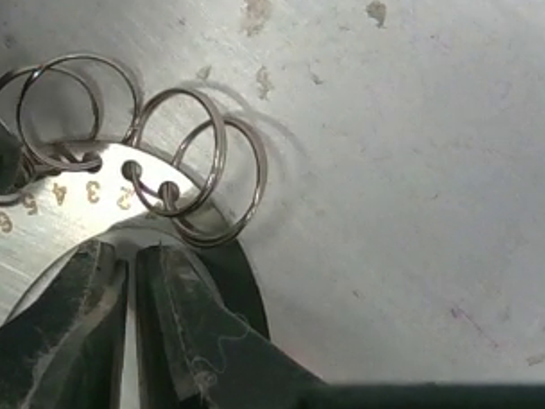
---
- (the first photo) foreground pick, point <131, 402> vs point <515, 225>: point <515, 225>
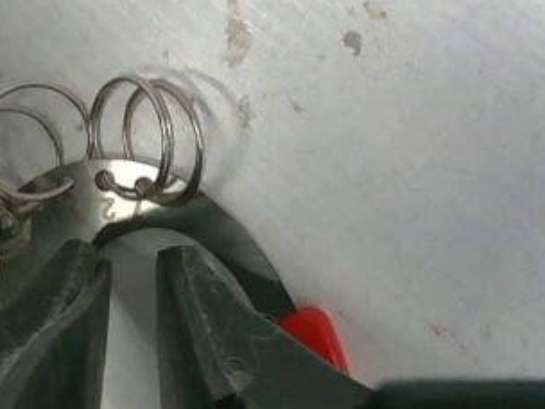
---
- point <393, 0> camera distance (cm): 13
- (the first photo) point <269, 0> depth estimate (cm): 14
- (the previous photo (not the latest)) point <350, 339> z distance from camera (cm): 15
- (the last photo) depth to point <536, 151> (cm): 14
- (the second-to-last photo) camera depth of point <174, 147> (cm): 14
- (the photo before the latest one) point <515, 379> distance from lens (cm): 14
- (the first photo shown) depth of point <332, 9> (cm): 13
